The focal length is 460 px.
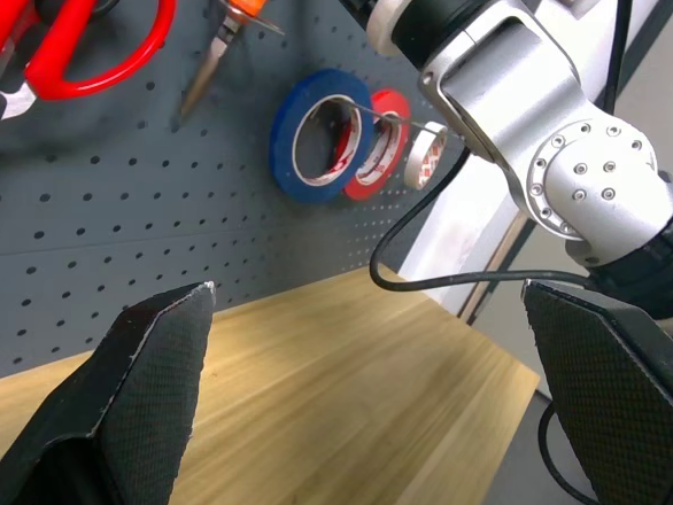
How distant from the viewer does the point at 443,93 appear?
0.698 ft

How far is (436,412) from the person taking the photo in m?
0.463

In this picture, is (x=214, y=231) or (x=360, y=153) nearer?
(x=214, y=231)

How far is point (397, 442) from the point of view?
1.317 ft

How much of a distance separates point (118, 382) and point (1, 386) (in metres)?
0.302

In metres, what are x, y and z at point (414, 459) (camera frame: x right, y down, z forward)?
(0.067, 0.181, 0.392)

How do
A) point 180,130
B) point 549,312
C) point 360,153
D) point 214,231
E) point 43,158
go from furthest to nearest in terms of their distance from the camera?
point 360,153
point 214,231
point 180,130
point 43,158
point 549,312

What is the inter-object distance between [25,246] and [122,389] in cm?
25.0

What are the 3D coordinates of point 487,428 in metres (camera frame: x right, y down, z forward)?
(0.158, 0.186, 0.474)

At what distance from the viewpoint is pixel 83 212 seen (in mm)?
275

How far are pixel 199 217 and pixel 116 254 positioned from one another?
69 millimetres

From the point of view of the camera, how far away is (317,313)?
52.3 centimetres

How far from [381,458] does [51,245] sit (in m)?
0.297

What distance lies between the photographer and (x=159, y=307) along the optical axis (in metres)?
0.079

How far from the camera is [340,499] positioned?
32.7 centimetres

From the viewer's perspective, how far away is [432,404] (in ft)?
1.543

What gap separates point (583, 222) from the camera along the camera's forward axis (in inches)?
8.24

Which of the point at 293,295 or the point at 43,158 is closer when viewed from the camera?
the point at 43,158

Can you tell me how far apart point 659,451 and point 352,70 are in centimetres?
37.3

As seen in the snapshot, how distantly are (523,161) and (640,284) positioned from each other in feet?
0.262

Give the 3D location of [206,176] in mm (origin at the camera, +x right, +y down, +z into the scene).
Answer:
(-97, -57, 334)

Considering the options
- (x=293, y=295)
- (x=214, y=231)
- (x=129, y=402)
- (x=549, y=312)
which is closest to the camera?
(x=129, y=402)

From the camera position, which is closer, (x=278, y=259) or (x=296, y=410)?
(x=296, y=410)
